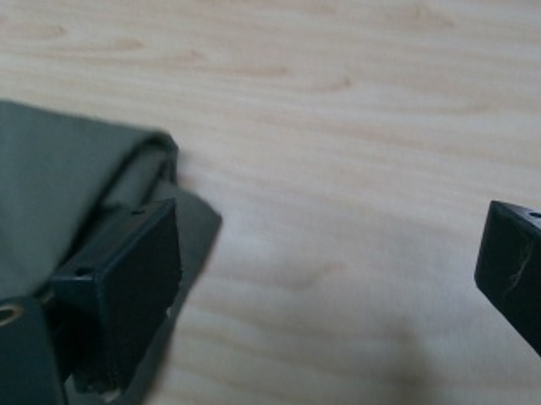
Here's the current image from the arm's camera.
### what is distance of point (462, 165) to the camera
Measure in inches.
Roughly 6.0 inches

### what is distance of point (179, 345) to the camera
Measure in inches.
Roughly 4.9 inches

### what is distance of point (40, 182) to the camera
Measure in inches.
Roughly 5.1 inches

### what is distance of point (64, 30) to the camera
Measure in inches.
Roughly 8.7 inches

### what is distance of point (380, 230) to the camera
Measure in inches.
Roughly 5.5 inches

### what is distance of point (486, 175) to the camera
Measure in inches.
Roughly 5.9 inches

### Along the viewing direction, how far away is point (67, 330) in inches?
Roughly 2.5 inches

### Any idea how far point (64, 30) is from point (486, 175) in inches?
Roughly 9.3 inches

